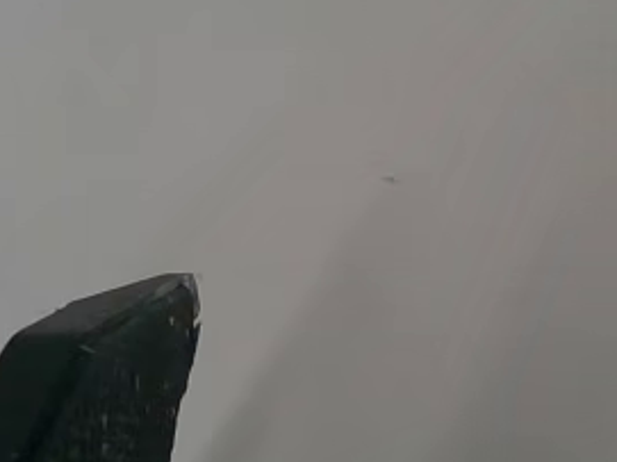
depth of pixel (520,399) 0.158m
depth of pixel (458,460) 0.155m
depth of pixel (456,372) 0.165m
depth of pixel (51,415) 0.070m
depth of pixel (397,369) 0.168m
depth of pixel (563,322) 0.164m
